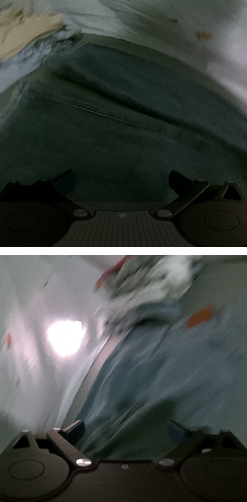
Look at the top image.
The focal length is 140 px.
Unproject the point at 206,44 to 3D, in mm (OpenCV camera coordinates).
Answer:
(298, -297, 398)

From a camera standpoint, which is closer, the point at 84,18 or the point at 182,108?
the point at 182,108

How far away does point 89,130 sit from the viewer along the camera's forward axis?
178 millimetres

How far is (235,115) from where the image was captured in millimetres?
311

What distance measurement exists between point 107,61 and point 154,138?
0.765 feet

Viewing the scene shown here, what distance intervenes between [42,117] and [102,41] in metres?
0.382

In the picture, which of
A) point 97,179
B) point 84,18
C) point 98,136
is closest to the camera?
point 97,179

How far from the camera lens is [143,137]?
190 millimetres

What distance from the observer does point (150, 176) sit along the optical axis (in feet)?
0.499

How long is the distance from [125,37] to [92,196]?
577mm

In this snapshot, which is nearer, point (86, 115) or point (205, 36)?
point (86, 115)

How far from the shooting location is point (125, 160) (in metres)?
0.160

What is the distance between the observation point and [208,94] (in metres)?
0.333

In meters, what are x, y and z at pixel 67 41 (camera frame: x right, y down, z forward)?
(-0.175, -0.272, 0.381)

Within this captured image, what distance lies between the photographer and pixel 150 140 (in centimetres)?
19.0

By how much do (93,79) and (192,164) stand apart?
22.4 cm

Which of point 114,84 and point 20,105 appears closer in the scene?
point 20,105

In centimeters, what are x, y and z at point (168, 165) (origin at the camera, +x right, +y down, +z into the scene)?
(5.7, 5.2, 16.8)

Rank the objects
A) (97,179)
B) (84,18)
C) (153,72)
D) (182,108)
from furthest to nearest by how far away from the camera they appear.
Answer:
1. (84,18)
2. (153,72)
3. (182,108)
4. (97,179)

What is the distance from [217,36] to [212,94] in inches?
9.66

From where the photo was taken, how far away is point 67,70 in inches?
10.65

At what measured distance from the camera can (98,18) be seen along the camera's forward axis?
483 mm

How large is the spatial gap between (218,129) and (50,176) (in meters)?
0.295
